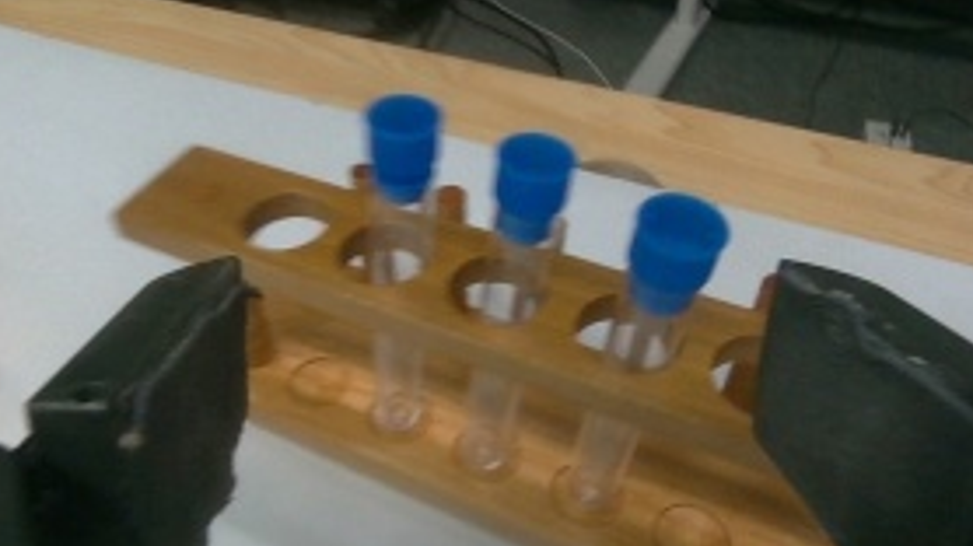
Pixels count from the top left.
1. If I want to set a napkin beside the flared blue plastic cap at pixel x=404, y=117 on the side away from the test tube at pixel x=680, y=232, which side of the flared blue plastic cap at pixel x=404, y=117 is that in the image, left or right?
Left.
2. If a printer prints this photo starting from its top edge, which of the test tube at pixel x=680, y=232 or the flared blue plastic cap at pixel x=404, y=117 gets printed first?
The flared blue plastic cap.
3. If the camera rolled a half turn around its lens axis, which side of the image would the wooden tube rack at pixel x=708, y=544 be on, left or right?
Left.
4. With col = 1 - int(2 * x / width), which index would the wooden tube rack at pixel x=708, y=544 get, column 1 or column 0?
Column 0.
